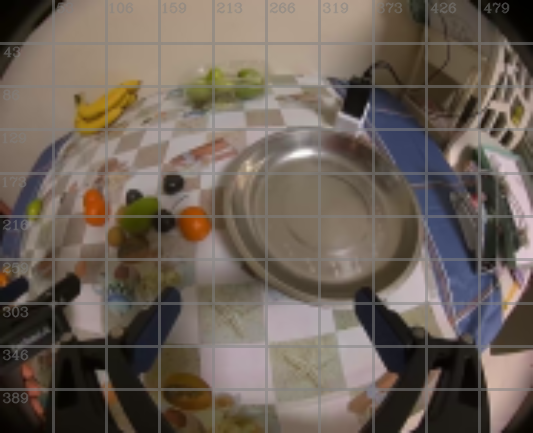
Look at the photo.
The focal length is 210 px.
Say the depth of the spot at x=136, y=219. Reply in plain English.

The camera is 0.20 meters from the spot at x=136, y=219.

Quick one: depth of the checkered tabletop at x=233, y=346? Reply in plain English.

I'd say 0.17 meters.

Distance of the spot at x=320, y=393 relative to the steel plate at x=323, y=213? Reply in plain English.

Roughly 0.20 meters.

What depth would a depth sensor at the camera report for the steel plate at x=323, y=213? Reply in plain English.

Roughly 0.24 meters from the viewpoint.

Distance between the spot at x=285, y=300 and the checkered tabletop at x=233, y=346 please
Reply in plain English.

The distance is about 0.07 meters.

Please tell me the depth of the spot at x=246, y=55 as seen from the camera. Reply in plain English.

Somewhere near 0.38 meters.

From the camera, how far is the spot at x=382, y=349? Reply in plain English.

0.07 meters from the camera.

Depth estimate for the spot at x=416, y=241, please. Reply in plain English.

I'd estimate 0.18 meters.

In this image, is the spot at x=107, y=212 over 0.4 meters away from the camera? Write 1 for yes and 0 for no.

0

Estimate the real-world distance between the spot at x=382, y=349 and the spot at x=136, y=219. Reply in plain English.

Best guess: 0.25 meters.

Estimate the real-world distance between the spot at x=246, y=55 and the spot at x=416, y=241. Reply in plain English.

Estimated: 0.54 meters.

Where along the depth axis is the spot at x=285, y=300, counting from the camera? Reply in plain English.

Roughly 0.19 meters from the viewpoint.

